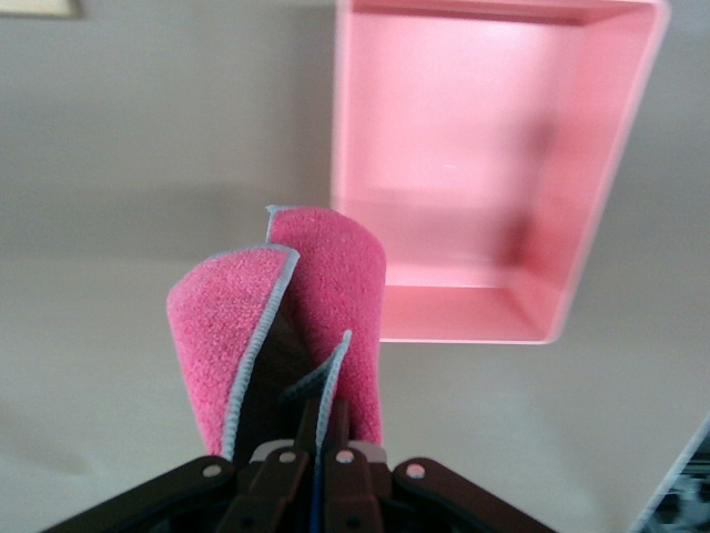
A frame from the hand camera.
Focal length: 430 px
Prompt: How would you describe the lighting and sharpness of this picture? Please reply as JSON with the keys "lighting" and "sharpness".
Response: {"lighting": "bright enough to see clearly, with soft shadows", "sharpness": "slightly soft"}

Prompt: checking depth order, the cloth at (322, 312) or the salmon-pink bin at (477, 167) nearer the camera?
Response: cloth

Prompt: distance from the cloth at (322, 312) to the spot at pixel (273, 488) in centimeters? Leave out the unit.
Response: 8.7

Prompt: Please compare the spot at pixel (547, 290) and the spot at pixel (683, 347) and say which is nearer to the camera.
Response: spot at pixel (547, 290)

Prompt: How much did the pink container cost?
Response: Can't tell from the photo

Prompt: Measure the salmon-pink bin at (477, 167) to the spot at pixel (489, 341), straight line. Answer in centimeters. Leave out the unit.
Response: 19.0

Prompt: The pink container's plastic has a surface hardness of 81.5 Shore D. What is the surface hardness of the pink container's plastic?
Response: Its surface hardness is 81.5 Shore D.

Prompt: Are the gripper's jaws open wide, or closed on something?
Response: Closed on something

